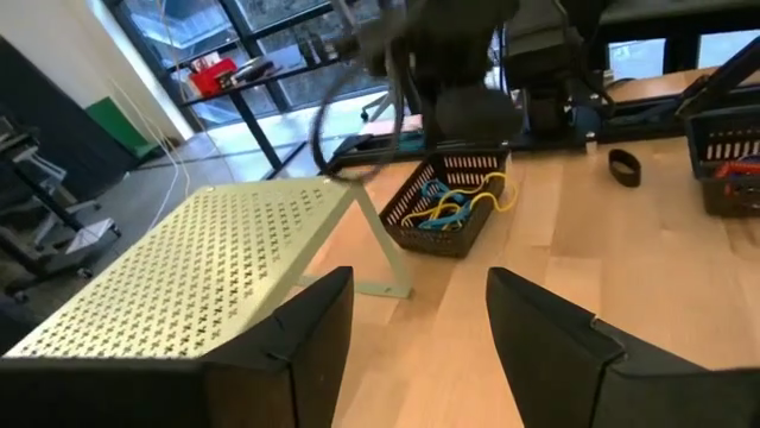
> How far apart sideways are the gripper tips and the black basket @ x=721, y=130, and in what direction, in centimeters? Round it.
About 33 cm to the right.
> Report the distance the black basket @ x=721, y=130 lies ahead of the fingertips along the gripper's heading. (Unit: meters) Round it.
Estimated 0.30 m.
